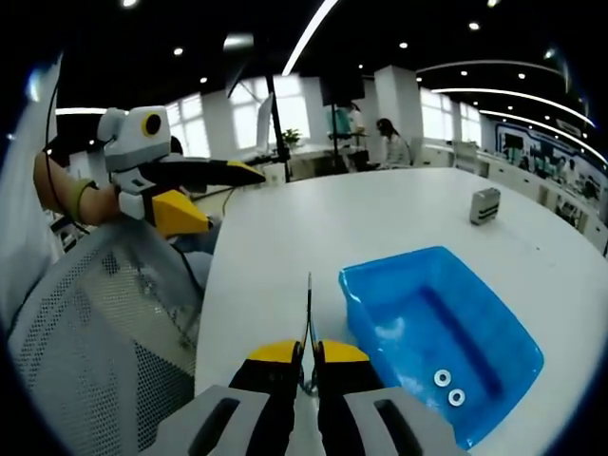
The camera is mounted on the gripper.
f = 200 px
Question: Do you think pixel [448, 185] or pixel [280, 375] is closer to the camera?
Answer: pixel [280, 375]

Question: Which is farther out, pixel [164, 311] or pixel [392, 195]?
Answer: pixel [392, 195]

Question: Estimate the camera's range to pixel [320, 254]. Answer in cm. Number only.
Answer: 28.8

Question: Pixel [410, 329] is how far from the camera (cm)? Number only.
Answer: 15.6

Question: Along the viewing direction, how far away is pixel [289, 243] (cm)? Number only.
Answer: 32.4

